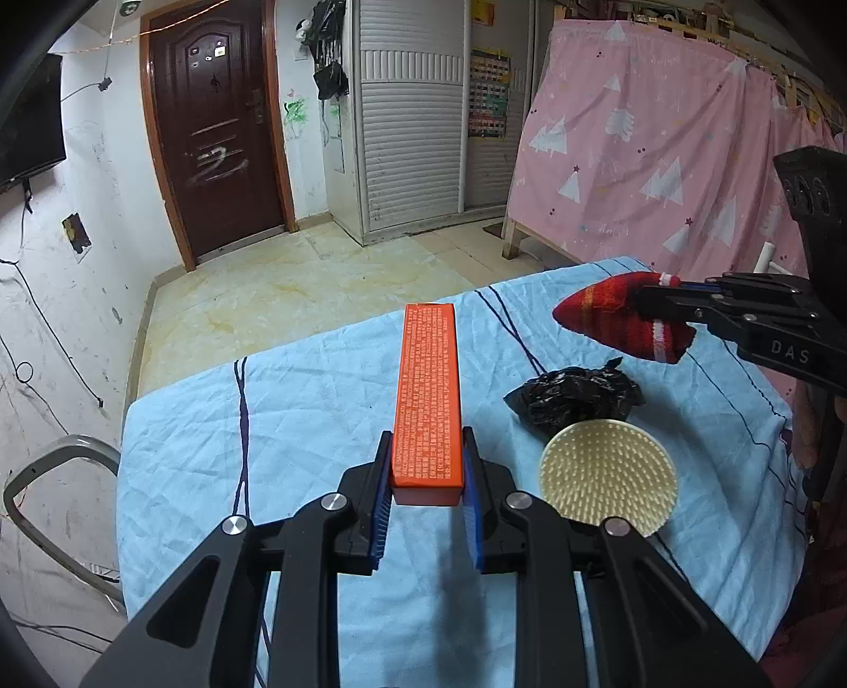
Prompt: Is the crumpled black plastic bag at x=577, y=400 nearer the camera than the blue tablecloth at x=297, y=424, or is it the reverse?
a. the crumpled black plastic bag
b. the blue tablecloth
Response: a

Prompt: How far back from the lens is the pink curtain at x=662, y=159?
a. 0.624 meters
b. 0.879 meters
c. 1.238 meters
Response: b

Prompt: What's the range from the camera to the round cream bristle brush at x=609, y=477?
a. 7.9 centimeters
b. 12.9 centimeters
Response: b

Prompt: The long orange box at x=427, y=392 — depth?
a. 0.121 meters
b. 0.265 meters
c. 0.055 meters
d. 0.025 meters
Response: a

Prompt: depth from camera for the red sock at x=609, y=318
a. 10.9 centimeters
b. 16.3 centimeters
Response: b

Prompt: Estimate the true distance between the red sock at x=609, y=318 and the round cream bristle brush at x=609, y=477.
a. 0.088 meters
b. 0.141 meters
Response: a

